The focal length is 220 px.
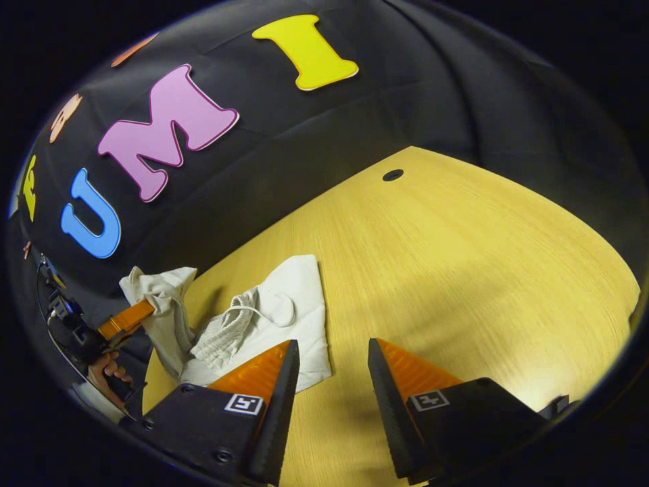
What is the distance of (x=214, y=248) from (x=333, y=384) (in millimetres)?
578

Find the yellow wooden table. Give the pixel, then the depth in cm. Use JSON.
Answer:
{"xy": [469, 257], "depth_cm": 20.4}

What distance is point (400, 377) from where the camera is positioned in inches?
3.32

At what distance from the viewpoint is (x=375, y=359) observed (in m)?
0.11

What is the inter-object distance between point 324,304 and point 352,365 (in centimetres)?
10.4

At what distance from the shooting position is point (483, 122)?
0.35 meters

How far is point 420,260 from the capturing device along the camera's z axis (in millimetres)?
245

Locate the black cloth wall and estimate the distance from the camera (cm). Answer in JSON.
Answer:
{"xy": [314, 142], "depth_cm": 48.1}

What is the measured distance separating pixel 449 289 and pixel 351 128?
476mm

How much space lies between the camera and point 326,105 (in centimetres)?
42.3

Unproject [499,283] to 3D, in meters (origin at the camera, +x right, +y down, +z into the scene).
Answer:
(0.170, 0.043, 0.158)

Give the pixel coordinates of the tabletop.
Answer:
[393, 175]

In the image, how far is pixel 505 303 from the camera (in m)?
0.14

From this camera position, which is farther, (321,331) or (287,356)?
(321,331)

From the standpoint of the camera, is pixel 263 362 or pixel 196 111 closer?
pixel 263 362

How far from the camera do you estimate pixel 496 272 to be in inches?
6.62

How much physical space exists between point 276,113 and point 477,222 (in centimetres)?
48.5

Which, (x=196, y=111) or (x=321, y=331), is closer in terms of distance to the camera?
(x=321, y=331)

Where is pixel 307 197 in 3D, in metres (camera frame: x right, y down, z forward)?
(-0.046, -0.144, 0.583)

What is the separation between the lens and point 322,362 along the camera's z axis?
19.7 cm

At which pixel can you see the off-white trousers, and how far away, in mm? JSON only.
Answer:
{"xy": [293, 304], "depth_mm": 279}
